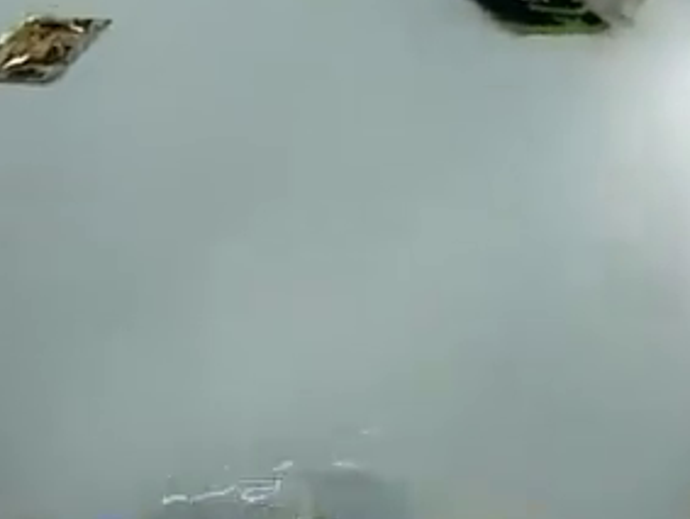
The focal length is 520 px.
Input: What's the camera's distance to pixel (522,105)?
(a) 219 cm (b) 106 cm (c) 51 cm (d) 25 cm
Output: d
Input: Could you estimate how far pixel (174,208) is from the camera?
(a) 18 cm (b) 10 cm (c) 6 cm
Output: a
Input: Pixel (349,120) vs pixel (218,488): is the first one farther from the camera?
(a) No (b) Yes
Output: b
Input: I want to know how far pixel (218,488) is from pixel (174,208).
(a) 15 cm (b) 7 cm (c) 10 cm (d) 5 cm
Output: c
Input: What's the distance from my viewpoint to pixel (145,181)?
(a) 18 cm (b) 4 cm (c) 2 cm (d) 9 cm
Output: a
